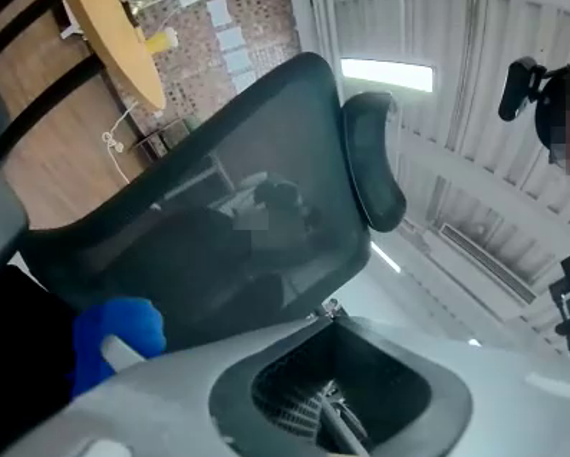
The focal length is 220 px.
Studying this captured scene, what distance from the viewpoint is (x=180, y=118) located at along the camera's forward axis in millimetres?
2122

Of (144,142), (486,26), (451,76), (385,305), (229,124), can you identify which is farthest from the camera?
(385,305)

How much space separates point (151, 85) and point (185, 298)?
630 millimetres

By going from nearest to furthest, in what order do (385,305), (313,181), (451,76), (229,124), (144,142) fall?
(229,124)
(313,181)
(451,76)
(144,142)
(385,305)

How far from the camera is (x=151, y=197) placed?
0.234 meters

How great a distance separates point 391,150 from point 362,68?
1036 mm

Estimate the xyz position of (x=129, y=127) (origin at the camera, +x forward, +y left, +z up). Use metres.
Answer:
(1.952, 1.661, 0.994)

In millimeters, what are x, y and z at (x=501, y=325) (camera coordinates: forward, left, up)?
(1806, -2605, -1331)

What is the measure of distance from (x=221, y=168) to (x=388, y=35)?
2302mm

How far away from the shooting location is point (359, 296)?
3698 mm

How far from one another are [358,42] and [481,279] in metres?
2.938

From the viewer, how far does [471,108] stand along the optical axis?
1264 mm

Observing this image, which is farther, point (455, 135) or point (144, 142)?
point (144, 142)

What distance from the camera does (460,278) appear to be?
6.718 ft

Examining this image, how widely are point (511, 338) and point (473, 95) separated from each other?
3.022 m

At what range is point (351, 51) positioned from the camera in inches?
75.17

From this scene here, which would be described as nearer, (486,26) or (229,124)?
(229,124)

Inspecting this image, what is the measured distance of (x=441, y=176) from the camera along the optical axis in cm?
183.3

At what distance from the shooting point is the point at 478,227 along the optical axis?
1.841m

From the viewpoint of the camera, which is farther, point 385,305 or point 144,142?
point 385,305

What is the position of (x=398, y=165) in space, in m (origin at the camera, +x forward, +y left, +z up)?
(2.472, -1.455, 0.800)

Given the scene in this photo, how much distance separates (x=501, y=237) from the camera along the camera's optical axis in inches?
63.54

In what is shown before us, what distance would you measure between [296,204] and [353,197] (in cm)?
14.7
